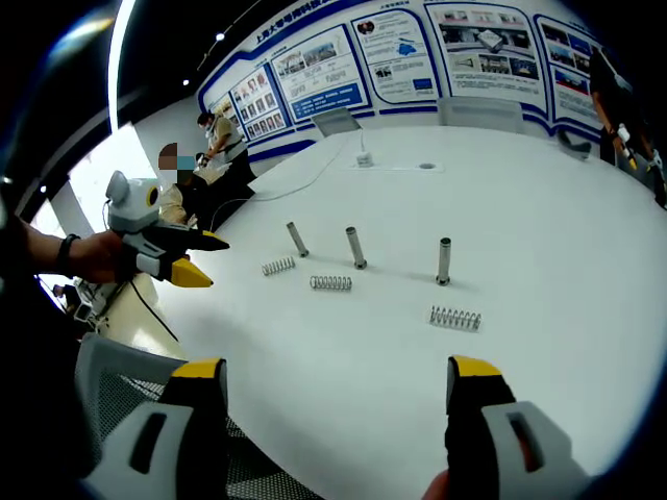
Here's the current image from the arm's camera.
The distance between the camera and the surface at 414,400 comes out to 15 cm.
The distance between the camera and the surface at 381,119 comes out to 195 cm.
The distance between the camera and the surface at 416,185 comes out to 41 cm.
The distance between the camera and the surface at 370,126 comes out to 208 cm.
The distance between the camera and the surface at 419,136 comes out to 71 cm.
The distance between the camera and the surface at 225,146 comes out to 200 cm.
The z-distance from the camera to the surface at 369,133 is 93 cm.
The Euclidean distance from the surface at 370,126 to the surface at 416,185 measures 213 cm.
